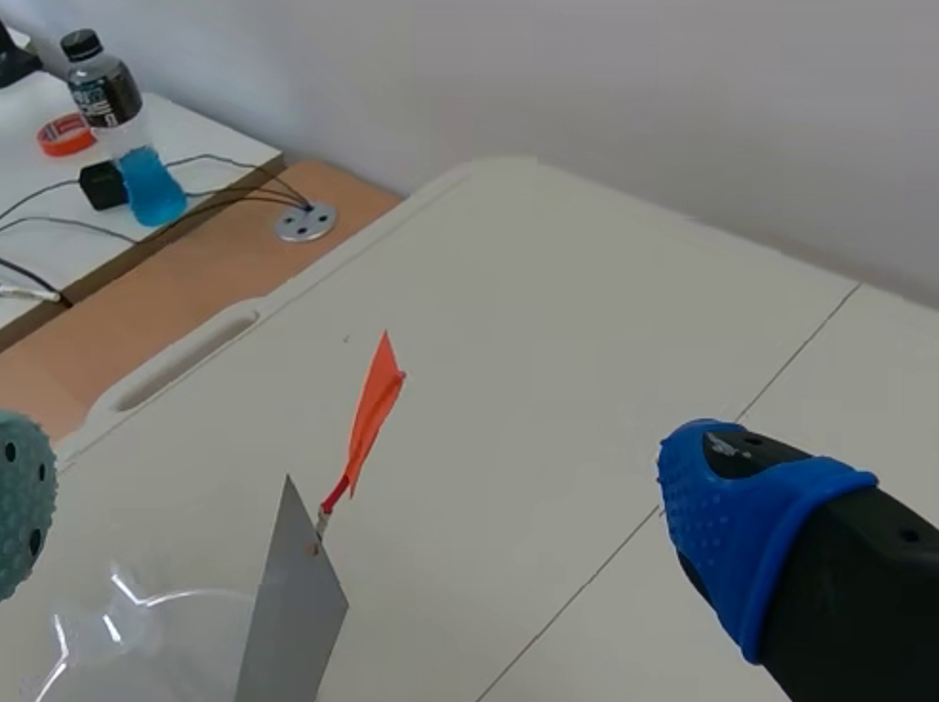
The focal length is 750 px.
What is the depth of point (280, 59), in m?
0.920
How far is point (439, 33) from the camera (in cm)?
70.1
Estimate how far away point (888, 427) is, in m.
0.343
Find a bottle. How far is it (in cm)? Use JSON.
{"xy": [103, 88], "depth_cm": 82.3}
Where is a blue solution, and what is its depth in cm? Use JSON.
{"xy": [155, 195], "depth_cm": 95.1}
